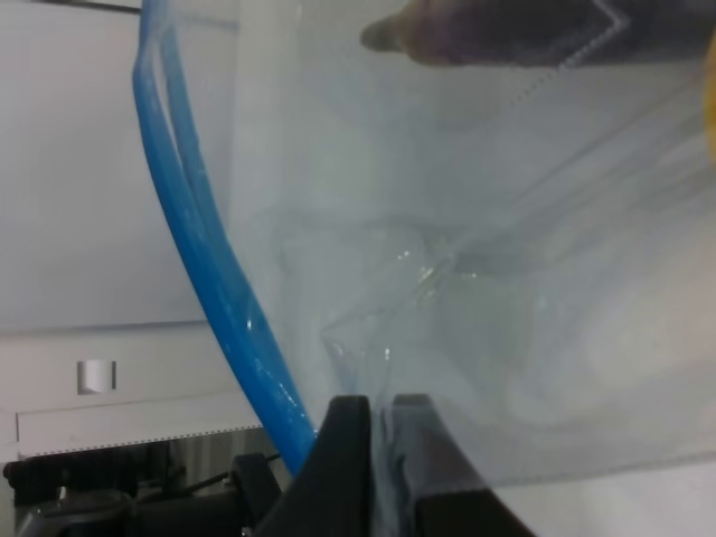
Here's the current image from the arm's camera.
Prompt: What depth does the camera see point (630,304) at?
Response: The picture puts point (630,304) at a depth of 0.28 m.

Prompt: Along the viewing direction, how far away is point (107,64)?
Response: Looking through the camera, point (107,64) is about 0.79 m away.

Prompt: What is the Euclidean distance between point (17,427) and point (669,434)?
Response: A string stretched from point (17,427) to point (669,434) would measure 1.38 m.

Prompt: How do point (95,360) and point (669,434) compare, which is closer to the camera?
Response: Of point (95,360) and point (669,434), nearest the camera position is point (669,434).

Prompt: Depth estimate for point (50,398), please.
Response: From the lens, point (50,398) is about 1.38 m away.

Prompt: Report the depth value at point (17,427).
Response: Judging by eye, point (17,427) is 1.37 m from the camera.

Prompt: So how far away from us is point (116,403) in this picture?
Response: The distance between the lens and point (116,403) is 1.43 m.

